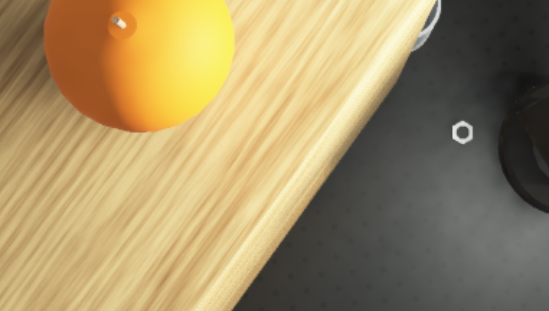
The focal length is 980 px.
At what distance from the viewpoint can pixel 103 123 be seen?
37.0 cm

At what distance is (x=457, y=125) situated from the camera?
90.2 cm

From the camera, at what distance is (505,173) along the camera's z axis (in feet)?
2.941

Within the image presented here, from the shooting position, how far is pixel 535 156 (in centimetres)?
87.1

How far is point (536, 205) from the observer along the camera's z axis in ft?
2.864

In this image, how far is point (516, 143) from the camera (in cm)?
87.3
